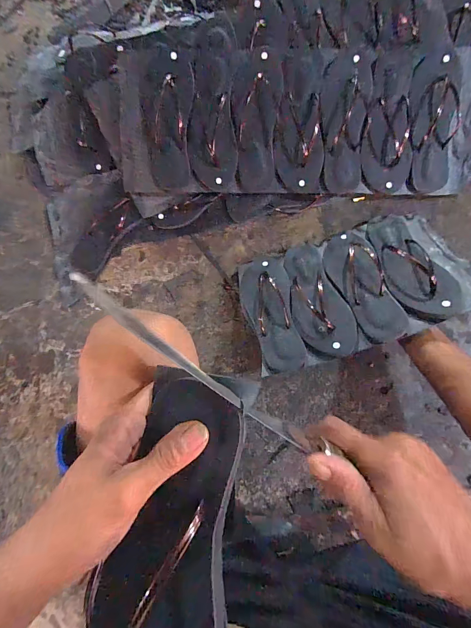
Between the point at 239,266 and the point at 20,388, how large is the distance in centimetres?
54.6

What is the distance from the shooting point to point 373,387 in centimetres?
62.4

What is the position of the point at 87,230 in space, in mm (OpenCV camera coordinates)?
(-343, -193, 741)

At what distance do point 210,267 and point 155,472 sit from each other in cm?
56.1

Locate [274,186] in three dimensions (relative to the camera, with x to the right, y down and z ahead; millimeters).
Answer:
(85, -278, 695)

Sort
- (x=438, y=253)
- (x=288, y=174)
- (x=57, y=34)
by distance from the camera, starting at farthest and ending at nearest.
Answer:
1. (x=57, y=34)
2. (x=288, y=174)
3. (x=438, y=253)

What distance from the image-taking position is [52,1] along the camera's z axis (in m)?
0.91

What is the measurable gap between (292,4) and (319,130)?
0.808 feet

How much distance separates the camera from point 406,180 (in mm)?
659

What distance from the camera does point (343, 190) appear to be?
68.4 cm

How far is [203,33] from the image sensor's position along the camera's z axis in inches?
25.12

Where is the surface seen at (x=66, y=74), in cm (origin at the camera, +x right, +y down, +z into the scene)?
(-38.9, -55.3, 73.8)

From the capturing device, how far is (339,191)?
0.69 meters

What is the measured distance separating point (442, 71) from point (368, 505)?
0.77 metres

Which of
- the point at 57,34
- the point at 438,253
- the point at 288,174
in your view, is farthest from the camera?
the point at 57,34

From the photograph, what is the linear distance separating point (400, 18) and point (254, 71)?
29.4 centimetres

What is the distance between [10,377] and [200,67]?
0.75 m

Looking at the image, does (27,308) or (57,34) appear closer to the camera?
(27,308)

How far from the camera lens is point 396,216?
672mm

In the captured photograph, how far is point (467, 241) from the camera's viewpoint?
0.65 metres

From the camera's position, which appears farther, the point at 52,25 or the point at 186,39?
the point at 52,25

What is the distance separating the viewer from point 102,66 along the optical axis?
2.283 ft

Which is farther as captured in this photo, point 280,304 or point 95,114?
point 95,114
